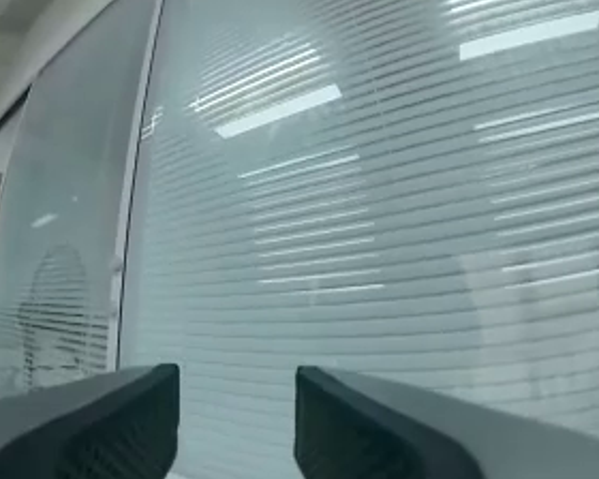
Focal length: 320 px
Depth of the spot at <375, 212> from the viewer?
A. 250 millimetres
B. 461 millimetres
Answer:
B
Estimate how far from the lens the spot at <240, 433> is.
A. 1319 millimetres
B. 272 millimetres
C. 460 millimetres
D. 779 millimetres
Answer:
C
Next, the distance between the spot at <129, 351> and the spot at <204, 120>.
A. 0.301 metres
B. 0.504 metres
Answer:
B
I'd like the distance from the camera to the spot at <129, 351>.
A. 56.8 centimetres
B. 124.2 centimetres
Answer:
A
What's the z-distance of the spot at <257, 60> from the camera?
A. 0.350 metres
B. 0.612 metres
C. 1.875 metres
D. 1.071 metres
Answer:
B
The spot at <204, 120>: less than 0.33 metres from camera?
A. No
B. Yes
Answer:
A
